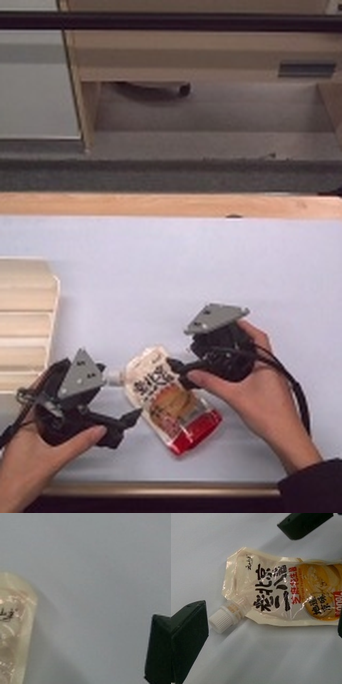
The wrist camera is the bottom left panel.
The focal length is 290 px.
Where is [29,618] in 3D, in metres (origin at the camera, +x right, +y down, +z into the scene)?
(-0.031, 0.011, 0.157)

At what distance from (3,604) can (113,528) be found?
100mm

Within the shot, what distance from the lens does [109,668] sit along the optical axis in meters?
0.152

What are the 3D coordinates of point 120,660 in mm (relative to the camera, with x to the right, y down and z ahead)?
(18, 34, 156)

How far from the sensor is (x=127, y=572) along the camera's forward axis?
0.191 meters

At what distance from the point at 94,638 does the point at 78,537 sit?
7.5 centimetres

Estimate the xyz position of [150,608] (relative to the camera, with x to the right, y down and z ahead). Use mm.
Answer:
(38, 6, 180)

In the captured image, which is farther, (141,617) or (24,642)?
(141,617)

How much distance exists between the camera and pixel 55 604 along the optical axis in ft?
0.544

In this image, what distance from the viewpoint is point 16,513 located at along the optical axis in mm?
199

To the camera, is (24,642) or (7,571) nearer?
(24,642)

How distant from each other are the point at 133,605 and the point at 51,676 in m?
0.067

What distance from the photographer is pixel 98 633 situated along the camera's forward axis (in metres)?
0.162

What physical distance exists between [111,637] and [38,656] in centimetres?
4.3

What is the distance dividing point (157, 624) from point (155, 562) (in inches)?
4.37

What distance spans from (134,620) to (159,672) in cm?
7.7

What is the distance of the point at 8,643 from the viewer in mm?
145

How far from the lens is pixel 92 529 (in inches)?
8.10

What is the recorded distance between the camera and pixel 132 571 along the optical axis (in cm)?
19.2

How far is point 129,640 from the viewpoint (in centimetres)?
16.5
